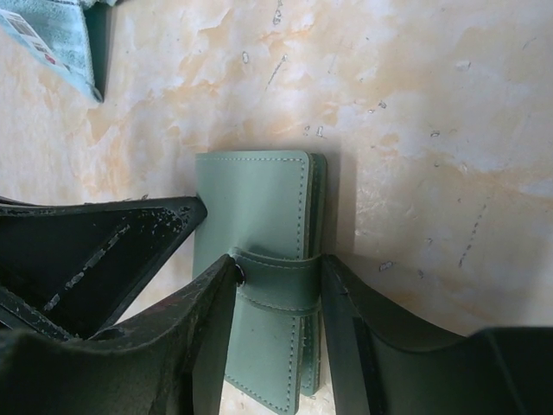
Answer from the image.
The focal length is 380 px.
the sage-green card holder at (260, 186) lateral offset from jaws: 0.008 meters left
